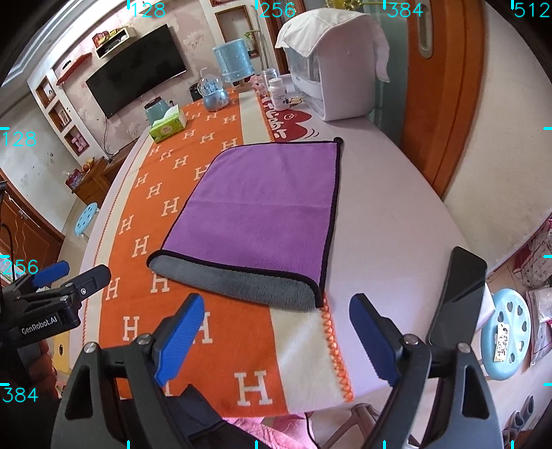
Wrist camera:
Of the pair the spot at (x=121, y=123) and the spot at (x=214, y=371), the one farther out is the spot at (x=121, y=123).
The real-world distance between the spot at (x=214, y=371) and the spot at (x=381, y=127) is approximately 64.6 cm.
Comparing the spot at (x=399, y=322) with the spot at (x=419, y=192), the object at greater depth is the spot at (x=419, y=192).
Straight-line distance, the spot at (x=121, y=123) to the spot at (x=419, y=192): 281.4 cm.
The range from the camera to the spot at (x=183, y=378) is 22.5 cm.
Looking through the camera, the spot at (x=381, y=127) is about 46.8 cm away.
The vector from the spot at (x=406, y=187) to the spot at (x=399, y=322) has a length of 23.6 cm.
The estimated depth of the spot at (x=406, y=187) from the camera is 31.9 cm.
